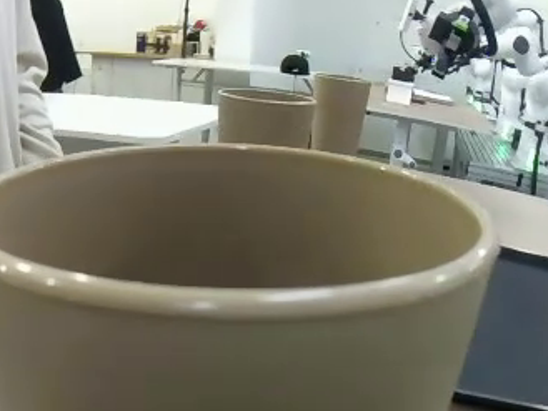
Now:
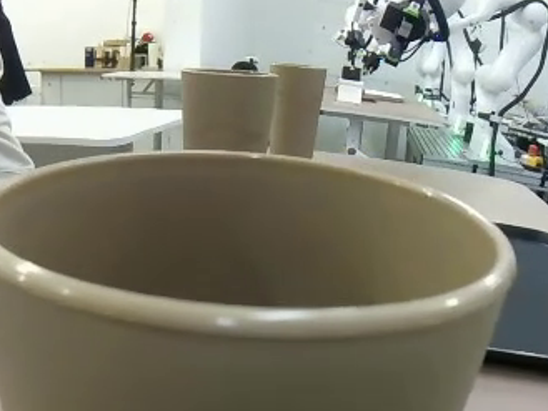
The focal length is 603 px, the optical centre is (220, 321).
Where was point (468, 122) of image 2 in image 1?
[517, 128]
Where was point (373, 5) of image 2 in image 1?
[423, 15]
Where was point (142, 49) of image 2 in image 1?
[194, 36]
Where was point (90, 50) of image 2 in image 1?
[142, 35]
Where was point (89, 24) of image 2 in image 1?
[141, 9]
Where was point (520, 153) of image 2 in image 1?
out of view
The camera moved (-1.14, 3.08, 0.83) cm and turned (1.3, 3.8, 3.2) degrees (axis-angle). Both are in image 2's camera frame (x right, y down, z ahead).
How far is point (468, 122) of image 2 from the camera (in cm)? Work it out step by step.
Same point in image 1: (517, 128)
Lens distortion: too large to triangulate
Depth ~ 254.8 cm
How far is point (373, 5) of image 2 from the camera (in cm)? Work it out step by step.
Same point in image 1: (423, 15)
Lens distortion: too large to triangulate
Depth ~ 104.2 cm
